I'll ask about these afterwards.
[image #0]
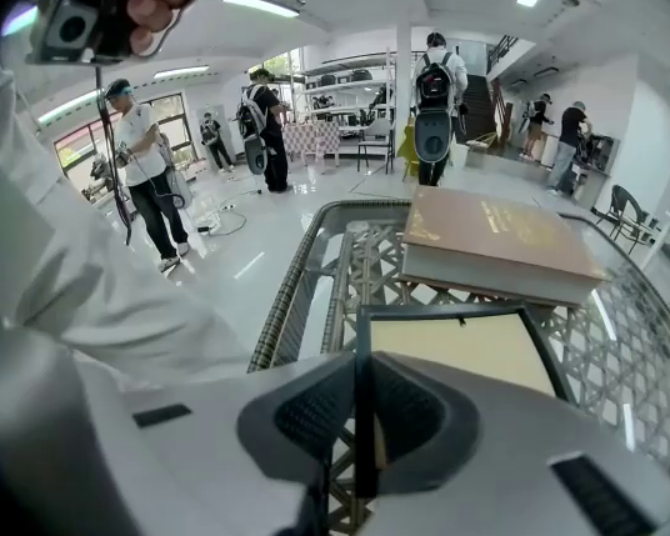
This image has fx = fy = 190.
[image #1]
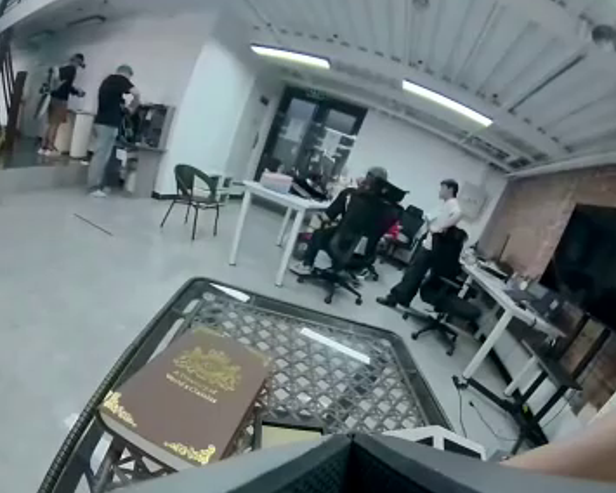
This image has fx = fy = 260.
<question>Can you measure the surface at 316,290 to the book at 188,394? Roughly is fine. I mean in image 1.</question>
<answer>2.2 metres</answer>
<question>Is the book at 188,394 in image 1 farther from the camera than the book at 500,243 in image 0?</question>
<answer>yes</answer>
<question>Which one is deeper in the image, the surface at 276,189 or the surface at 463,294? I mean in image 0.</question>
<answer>the surface at 276,189</answer>
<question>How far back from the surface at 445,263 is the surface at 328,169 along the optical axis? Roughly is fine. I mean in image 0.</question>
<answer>2.8 metres</answer>
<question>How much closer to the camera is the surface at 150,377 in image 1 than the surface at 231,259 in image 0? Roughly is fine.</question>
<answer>1.2 metres</answer>
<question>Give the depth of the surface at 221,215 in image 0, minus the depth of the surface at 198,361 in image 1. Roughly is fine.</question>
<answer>1.9 metres</answer>
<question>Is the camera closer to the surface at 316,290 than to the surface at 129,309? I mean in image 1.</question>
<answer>no</answer>
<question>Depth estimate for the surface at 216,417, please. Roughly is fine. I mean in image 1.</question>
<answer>0.3 metres</answer>
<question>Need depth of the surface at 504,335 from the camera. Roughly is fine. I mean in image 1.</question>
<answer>2.3 metres</answer>
